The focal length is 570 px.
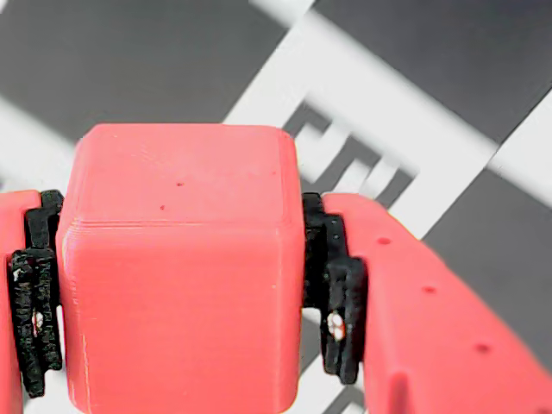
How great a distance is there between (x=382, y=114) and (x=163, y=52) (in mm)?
86

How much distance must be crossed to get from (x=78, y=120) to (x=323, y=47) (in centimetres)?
9.9

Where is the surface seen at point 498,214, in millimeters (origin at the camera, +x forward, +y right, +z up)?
(228, 83, -4)

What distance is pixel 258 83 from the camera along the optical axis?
0.695ft

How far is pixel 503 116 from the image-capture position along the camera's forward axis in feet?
0.709

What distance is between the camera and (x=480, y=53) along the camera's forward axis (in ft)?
0.681

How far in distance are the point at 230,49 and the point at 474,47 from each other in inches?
3.58

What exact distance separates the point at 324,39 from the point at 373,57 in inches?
0.77

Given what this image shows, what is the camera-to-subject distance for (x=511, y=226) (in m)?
0.229

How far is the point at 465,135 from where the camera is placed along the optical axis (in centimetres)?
21.9

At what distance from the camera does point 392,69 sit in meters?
0.210

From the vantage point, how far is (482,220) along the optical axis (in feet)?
0.751

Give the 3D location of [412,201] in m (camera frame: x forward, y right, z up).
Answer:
(0.228, 0.047, 0.001)

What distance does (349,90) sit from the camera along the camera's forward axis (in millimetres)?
213

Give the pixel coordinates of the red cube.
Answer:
[180,258]
